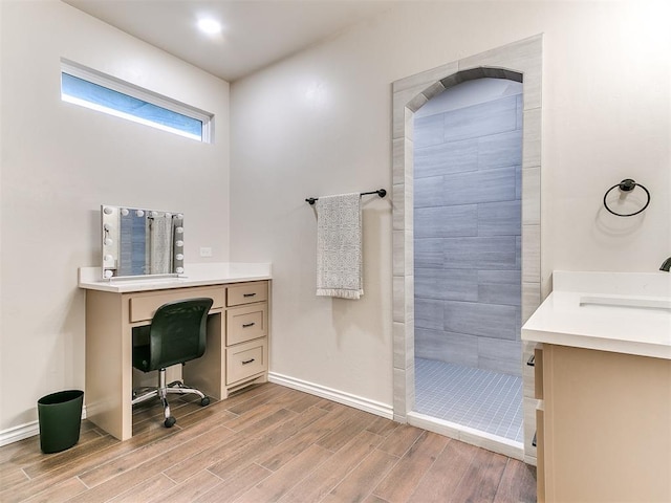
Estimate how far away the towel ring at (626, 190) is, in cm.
158.9
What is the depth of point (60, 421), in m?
1.927
